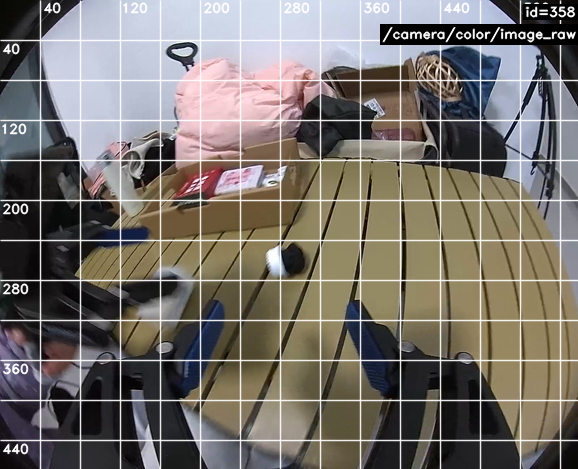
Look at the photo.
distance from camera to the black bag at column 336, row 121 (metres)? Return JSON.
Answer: {"result_m": 0.445}
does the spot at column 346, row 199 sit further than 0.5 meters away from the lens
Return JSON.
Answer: {"result": false}
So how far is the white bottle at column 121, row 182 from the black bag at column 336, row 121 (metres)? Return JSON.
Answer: {"result_m": 0.601}
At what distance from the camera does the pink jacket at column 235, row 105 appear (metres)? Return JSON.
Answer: {"result_m": 0.477}
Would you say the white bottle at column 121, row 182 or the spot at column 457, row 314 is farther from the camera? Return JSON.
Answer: {"result": "white bottle at column 121, row 182"}
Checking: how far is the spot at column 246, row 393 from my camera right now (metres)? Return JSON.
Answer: {"result_m": 0.187}
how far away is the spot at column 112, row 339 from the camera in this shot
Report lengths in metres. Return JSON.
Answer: {"result_m": 0.266}
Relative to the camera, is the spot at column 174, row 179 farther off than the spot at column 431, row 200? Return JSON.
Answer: {"result": true}
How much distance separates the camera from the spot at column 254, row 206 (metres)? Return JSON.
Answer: {"result_m": 0.329}
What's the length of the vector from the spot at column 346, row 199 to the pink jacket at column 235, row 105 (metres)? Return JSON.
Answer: {"result_m": 0.381}
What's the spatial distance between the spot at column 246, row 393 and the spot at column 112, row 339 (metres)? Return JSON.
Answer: {"result_m": 0.265}
